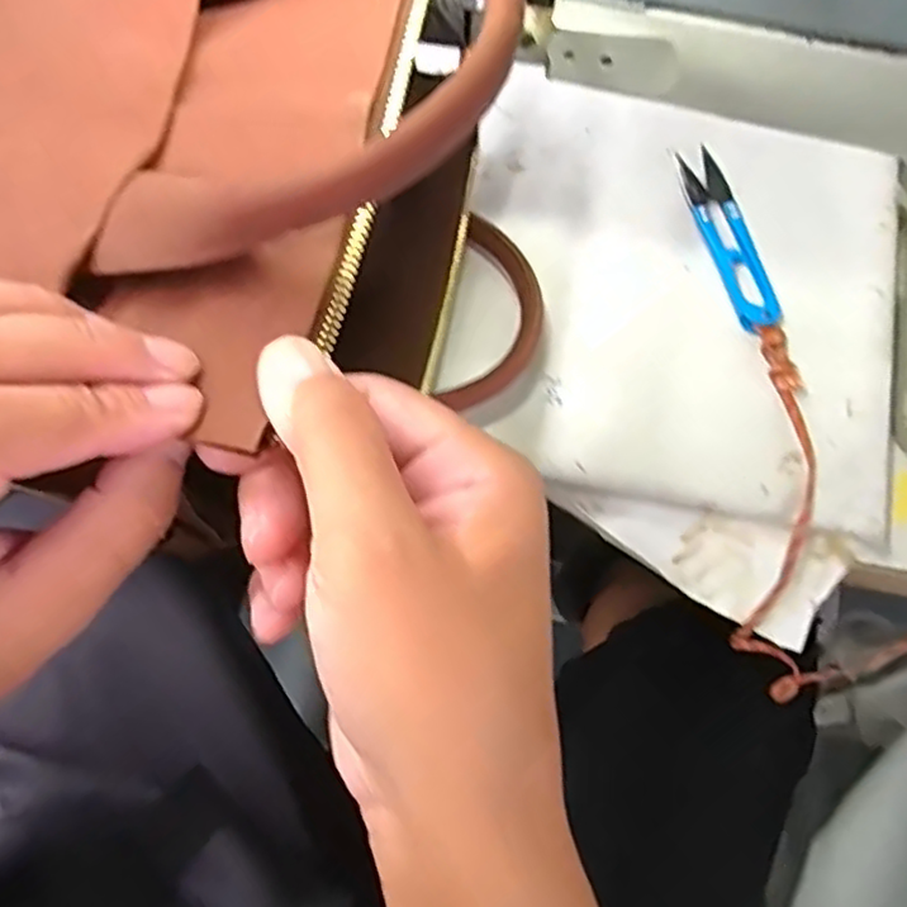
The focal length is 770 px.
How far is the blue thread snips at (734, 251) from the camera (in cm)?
36.1
